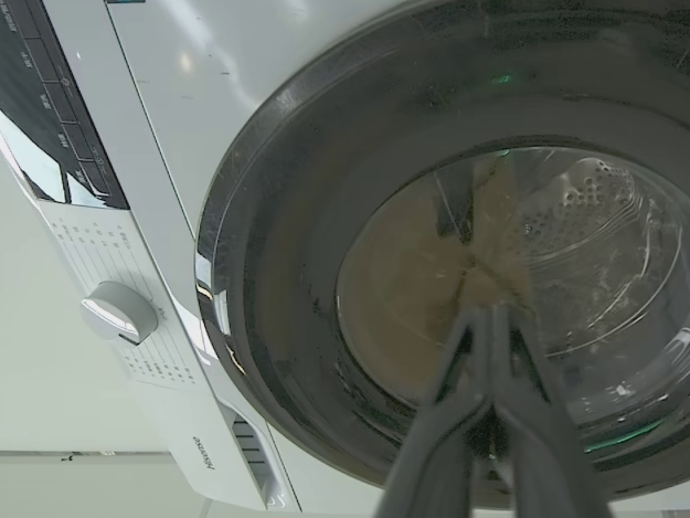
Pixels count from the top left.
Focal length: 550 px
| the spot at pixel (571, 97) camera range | 28.5 cm |
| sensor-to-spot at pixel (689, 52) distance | 24.9 cm |
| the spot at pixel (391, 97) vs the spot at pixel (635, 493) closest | The spot at pixel (391, 97) |
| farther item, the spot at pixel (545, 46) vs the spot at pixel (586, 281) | The spot at pixel (586, 281) |
